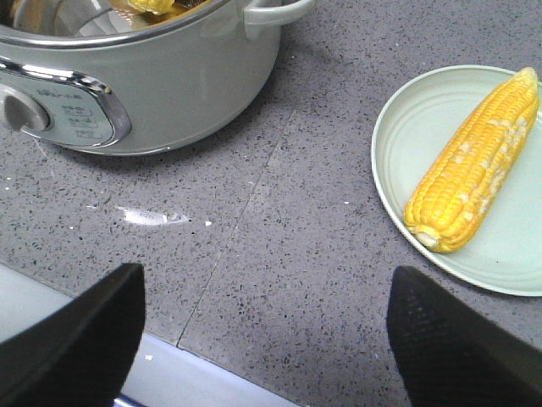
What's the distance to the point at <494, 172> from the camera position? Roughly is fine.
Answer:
29 cm
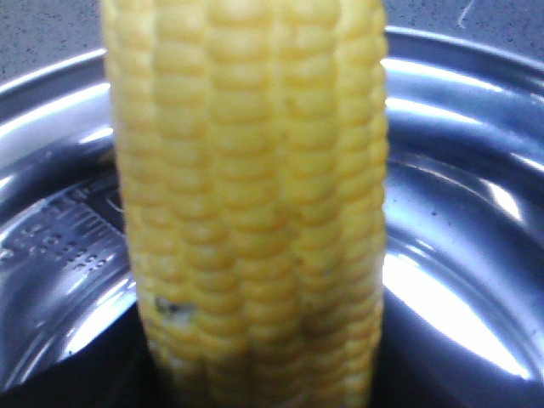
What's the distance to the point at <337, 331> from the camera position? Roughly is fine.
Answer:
7 cm
